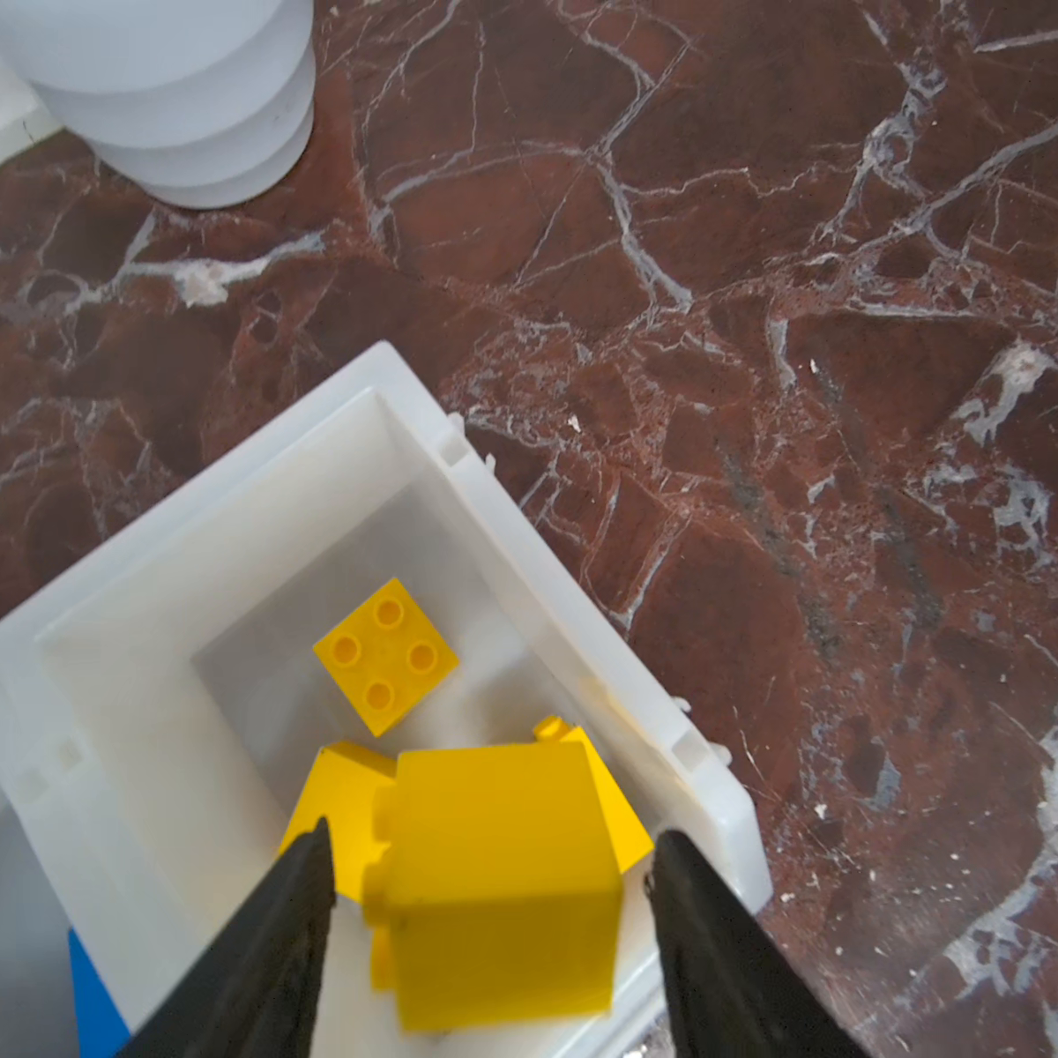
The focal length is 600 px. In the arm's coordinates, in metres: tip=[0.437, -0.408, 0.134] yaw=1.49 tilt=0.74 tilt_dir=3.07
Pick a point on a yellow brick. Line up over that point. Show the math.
Yellow brick: at (501, 880)
Going straight down, the gripper lands at: (487, 869)
Gap right in the image ≈ 0.002 m
Gap up in the image ≈ -0.002 m
Image right, in the arm's axes = (cos(yaw), sin(yaw)) = (cos(1.49), sin(1.49)) = (0.081, 0.997)
Image up, in the arm's axes = (-sin(yaw), cos(yaw)) = (-0.997, 0.081)
Move = gap right · image right + gap up · image up = 0.002 · (0.081, 0.997) + (-0.002) · (-0.997, 0.081) = (0.002, 0.002) m
Target = tip + move = (0.437, -0.408) + (0.002, 0.002) = (0.439, -0.406) m
Length of the move = √(0.002² + 0.002²) = 0.003 m
Lined up already (within 0.02 m)? 0.003 < 0.02, so yes
